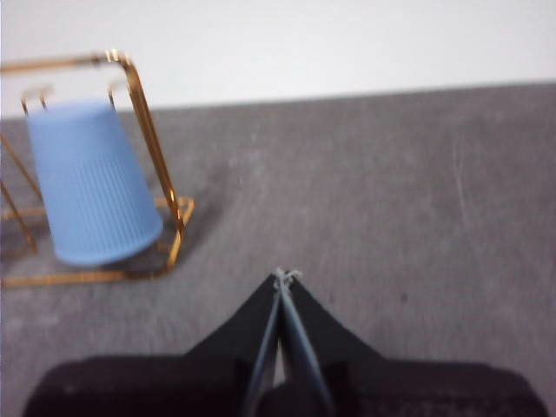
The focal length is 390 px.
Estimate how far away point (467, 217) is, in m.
0.36
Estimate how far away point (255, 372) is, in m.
0.08
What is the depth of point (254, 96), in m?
0.75
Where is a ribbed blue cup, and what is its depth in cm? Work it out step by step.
Position in the image: (102, 216)
Endpoints: (77, 102), (114, 261)
Apparent span = sqrt((114 - 77)^2 + (261 - 102)^2) = 163 px
True span: about 11.5 cm
Depth = focal length * true span / apparent span = 390 * 11.5 / 163 = 27.5 cm
